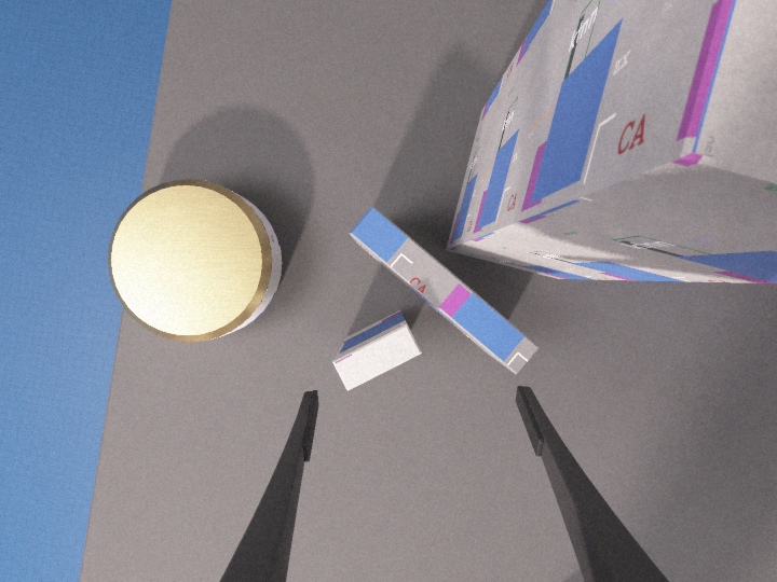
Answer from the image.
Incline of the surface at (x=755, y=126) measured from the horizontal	0 deg
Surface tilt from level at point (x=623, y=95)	90 deg
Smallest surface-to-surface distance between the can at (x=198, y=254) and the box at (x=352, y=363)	48 millimeters
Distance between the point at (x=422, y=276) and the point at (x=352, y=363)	50 millimeters
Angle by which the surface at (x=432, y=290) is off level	0 deg
